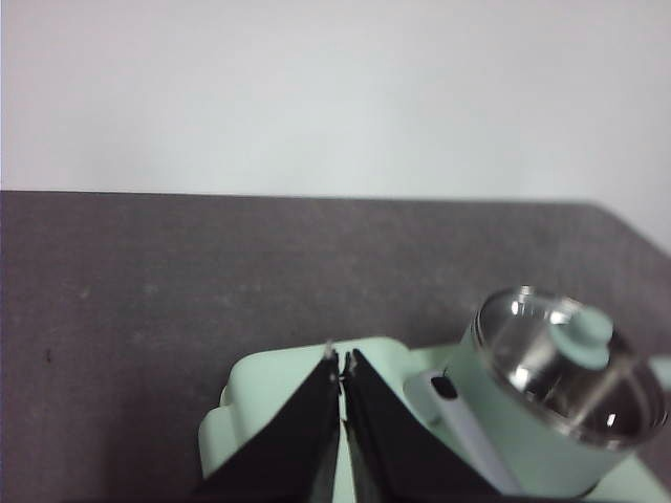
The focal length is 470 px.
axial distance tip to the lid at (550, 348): 25.4 cm
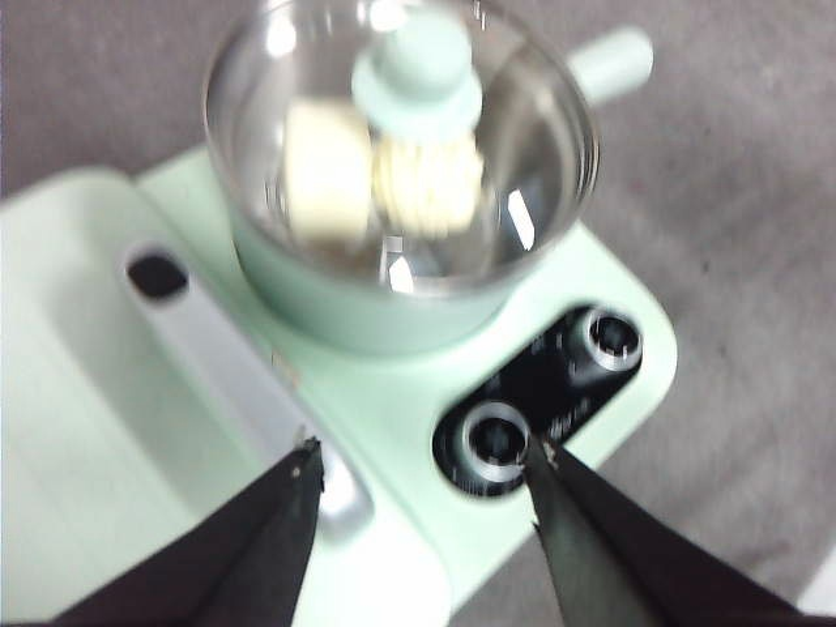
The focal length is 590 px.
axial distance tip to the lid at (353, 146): 15.6 cm
